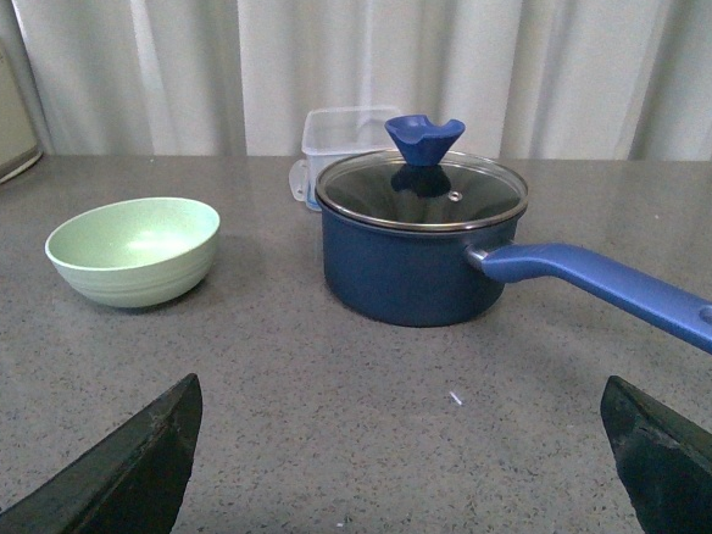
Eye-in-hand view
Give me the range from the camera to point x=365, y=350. 0.353m.
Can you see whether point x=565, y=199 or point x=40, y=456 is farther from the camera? Point x=565, y=199.
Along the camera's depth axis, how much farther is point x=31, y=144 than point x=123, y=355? 0.372m.
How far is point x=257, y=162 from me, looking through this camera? 0.724m.
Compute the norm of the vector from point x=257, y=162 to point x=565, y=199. 0.429m.
